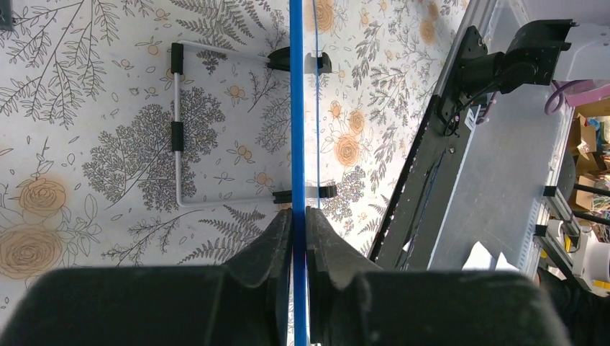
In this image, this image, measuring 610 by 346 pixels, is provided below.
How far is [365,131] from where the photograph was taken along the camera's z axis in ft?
1.383

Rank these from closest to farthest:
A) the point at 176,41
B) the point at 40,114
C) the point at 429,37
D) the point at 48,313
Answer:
the point at 48,313, the point at 40,114, the point at 176,41, the point at 429,37

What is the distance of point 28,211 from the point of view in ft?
0.740

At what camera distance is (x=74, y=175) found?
0.788 ft

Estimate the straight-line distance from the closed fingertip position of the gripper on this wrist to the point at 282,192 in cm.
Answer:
19.9

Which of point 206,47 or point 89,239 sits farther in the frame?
point 206,47

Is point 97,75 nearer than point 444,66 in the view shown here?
Yes

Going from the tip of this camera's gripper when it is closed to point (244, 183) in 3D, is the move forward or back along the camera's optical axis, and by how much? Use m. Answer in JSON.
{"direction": "forward", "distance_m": 0.174}

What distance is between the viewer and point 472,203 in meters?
0.584

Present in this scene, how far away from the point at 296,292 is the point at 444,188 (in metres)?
0.471

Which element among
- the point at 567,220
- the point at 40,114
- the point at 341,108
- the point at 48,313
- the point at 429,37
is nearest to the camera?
the point at 48,313

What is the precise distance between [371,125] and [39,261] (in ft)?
1.231

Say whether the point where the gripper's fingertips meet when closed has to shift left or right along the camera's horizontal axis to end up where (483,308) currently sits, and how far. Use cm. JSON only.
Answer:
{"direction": "right", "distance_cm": 2.0}

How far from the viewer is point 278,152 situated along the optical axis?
0.344 metres

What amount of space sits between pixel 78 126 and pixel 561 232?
1.096 meters

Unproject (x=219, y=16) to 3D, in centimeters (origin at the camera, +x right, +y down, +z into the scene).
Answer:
(-8.6, -15.7, 30.2)

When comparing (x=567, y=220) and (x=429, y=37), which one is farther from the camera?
(x=567, y=220)

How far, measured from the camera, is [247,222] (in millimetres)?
326

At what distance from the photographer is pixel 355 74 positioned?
40.8 centimetres

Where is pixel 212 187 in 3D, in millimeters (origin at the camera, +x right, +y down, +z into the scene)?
(-92, 10, 303)

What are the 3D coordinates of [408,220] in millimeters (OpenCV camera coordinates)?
(157, 68, 478)

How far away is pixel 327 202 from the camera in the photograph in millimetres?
387

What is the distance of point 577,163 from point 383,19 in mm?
3132

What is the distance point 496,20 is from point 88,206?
760 mm

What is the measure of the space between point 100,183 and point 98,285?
0.861 feet

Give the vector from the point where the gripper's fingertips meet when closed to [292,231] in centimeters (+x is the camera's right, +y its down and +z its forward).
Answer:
(-0.3, 0.3, -2.9)

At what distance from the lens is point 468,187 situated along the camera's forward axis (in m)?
0.576
